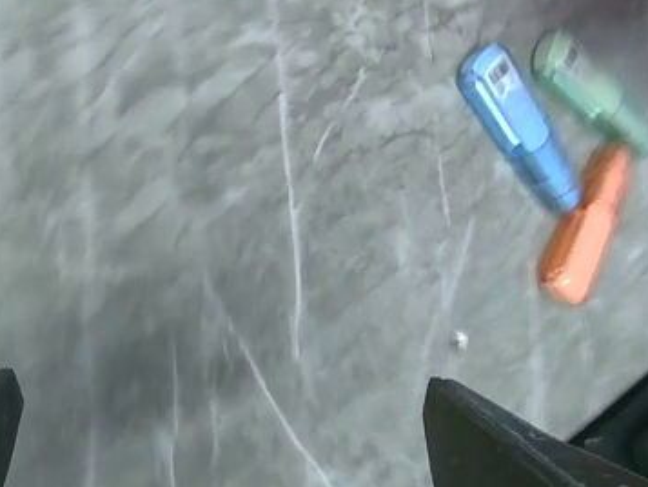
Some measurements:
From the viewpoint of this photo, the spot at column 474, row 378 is 12.4 inches away.
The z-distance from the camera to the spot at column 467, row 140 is 12.8 inches.
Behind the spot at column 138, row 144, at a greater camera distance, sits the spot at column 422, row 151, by 2.7 inches.
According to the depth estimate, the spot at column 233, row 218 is 10.2 inches from the camera.
